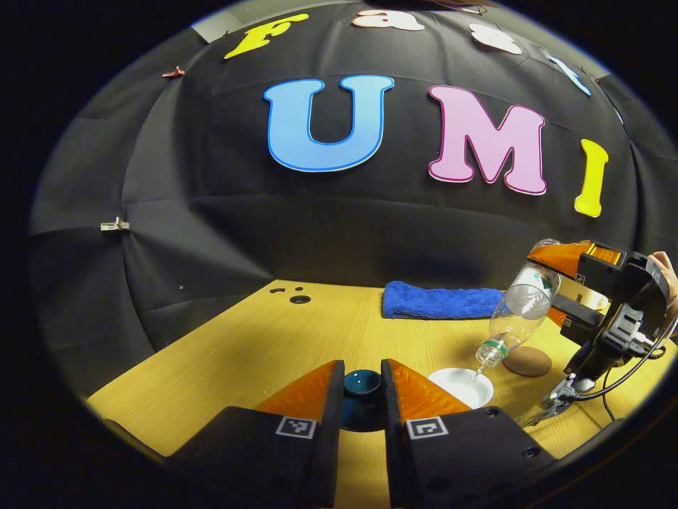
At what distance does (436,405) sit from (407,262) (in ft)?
1.680

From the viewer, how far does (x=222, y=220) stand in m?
0.588

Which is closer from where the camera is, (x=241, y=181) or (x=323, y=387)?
(x=323, y=387)

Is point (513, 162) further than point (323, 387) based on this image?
Yes

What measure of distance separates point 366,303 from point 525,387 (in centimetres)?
41.1

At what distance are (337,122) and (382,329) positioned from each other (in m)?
0.533

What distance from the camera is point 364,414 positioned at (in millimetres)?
93

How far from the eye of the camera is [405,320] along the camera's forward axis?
0.444 m

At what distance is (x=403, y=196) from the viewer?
49.9 centimetres

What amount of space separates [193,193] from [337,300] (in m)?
0.547

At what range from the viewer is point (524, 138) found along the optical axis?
35.3 centimetres

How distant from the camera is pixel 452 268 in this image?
0.539 m

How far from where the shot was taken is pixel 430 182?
0.472 meters

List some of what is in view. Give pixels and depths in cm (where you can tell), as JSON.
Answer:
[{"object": "clear water bottle", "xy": [518, 311]}, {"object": "folded blue towel", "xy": [438, 300], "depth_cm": 49.5}, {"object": "dark teal teacup lid", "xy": [361, 387], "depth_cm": 10.7}, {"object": "wooden table", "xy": [258, 353], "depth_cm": 31.2}, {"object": "round brown coaster", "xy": [527, 360], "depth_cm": 22.3}]

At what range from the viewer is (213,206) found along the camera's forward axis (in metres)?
0.569

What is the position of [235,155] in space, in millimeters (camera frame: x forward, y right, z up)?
(508, -282, 301)

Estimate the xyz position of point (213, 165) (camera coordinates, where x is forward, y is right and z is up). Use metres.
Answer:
(0.521, -0.357, 0.282)

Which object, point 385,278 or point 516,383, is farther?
point 385,278
